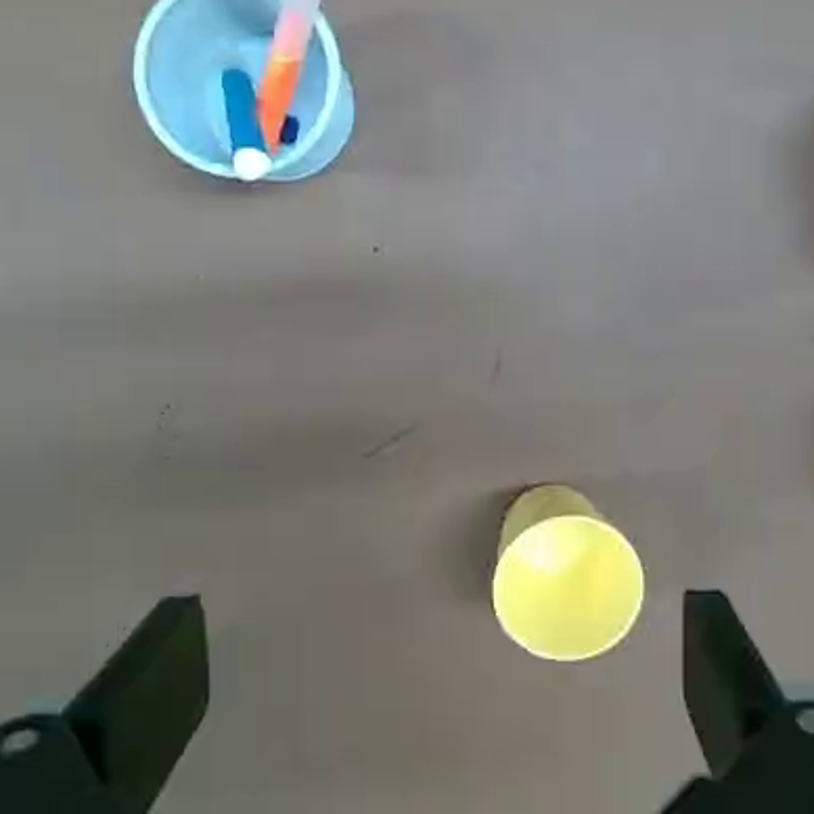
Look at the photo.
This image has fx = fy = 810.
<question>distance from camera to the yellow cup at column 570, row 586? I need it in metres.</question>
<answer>0.424 metres</answer>
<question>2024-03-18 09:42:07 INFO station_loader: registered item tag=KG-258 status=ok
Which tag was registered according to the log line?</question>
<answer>KG-258</answer>
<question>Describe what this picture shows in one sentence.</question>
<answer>Two dark gripper fingers reach over a grayish-brown surface with an upright yellow cup and a light blue container holding an orange marker-like item and a blue one with a white end.</answer>
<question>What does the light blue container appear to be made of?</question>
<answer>Plastic, by the look of it</answer>
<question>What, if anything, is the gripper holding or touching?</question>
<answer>The gripper isn't holding or touching anything.</answer>
